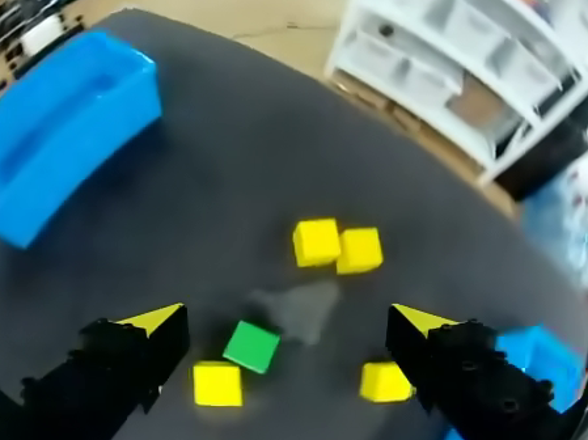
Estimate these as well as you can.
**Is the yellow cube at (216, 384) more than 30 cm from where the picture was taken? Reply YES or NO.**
NO

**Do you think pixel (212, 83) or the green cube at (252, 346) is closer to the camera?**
the green cube at (252, 346)

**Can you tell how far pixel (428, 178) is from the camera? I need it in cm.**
30.1 cm

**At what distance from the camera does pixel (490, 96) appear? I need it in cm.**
109.7 cm

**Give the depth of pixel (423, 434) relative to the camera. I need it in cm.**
18.3 cm

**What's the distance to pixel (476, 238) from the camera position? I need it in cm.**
28.1 cm

